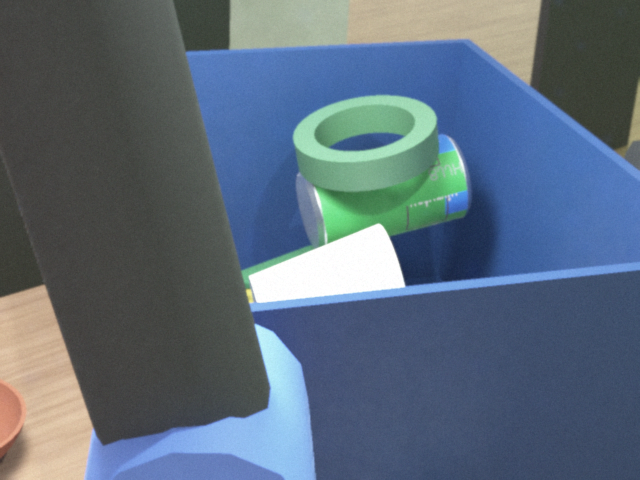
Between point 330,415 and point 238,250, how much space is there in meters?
0.408

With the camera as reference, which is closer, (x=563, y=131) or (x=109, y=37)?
(x=109, y=37)

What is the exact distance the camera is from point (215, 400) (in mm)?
503

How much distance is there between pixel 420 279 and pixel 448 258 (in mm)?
35

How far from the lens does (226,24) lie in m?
1.402

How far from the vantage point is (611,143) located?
12.473 feet

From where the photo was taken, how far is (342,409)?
26.29 inches

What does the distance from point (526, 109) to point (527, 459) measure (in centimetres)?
31.0

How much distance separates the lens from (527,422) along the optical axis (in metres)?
0.711

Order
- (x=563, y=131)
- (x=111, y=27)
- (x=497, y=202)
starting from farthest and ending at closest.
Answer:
(x=497, y=202) > (x=563, y=131) > (x=111, y=27)

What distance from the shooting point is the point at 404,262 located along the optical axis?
1115mm

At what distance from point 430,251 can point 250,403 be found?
616 mm

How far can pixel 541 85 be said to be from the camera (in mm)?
3477

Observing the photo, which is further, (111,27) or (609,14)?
(609,14)

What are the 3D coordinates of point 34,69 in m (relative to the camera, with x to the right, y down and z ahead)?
(-0.097, -0.058, 0.432)

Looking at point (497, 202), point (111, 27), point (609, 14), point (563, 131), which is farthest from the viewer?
point (609, 14)

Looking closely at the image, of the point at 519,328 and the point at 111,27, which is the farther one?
the point at 519,328

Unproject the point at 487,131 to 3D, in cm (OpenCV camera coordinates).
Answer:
(13.3, -8.6, 100.6)

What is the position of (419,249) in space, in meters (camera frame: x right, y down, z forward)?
(0.087, 0.008, 1.114)

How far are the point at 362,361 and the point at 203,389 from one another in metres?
0.174

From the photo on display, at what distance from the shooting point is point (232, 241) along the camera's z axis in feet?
1.674

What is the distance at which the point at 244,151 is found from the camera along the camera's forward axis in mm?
1021

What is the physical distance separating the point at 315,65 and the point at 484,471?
0.406 m
